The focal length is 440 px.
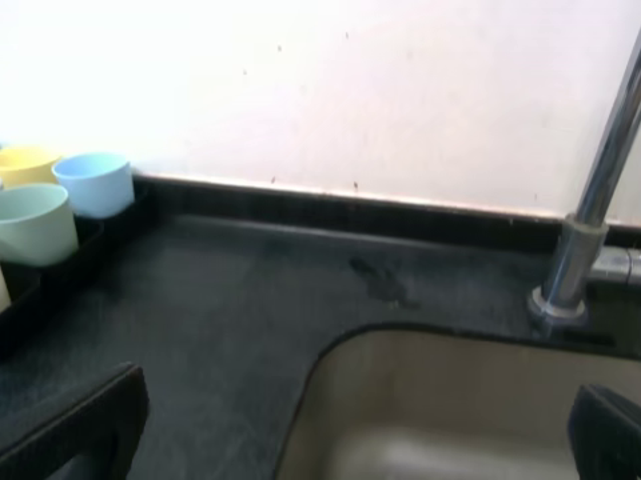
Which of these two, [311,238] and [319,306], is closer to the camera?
[319,306]

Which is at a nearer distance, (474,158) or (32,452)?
(32,452)

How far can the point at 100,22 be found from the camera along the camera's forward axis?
0.493 m

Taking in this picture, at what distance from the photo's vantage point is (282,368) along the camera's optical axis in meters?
0.358

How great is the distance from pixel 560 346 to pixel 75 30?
602 mm

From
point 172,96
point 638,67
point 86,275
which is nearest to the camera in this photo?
point 638,67

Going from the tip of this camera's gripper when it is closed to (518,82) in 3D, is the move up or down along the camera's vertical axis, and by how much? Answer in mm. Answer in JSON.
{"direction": "up", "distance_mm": 190}

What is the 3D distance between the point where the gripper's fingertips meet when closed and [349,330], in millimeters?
307

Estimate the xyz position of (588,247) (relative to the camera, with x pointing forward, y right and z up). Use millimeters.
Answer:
(366, 238, -6)

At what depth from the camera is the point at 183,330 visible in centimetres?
39.6

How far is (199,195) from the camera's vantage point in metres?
0.550

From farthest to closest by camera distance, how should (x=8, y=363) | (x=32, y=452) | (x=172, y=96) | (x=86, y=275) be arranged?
(x=172, y=96) → (x=86, y=275) → (x=8, y=363) → (x=32, y=452)

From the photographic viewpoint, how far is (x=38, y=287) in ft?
1.284

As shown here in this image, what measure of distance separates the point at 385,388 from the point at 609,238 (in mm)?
302

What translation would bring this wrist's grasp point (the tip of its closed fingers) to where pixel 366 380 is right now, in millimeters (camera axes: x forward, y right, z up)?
(330, 37, -109)

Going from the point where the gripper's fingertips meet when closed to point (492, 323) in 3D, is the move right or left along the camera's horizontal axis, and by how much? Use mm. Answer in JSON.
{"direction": "right", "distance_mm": 156}

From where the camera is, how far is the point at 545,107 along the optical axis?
43.0 cm

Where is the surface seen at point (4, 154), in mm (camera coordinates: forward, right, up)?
(529, -357, 98)

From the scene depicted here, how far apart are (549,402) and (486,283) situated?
132 millimetres

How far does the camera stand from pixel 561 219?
478mm

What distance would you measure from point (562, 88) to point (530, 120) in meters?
0.042

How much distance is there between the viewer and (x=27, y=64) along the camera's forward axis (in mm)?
540

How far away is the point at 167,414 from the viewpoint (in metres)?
0.326

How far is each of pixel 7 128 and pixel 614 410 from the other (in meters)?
0.706

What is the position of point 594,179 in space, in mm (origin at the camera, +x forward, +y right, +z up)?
(346, 230, 51)

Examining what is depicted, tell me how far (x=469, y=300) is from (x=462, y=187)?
0.453 feet

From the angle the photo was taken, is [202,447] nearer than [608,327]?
Yes
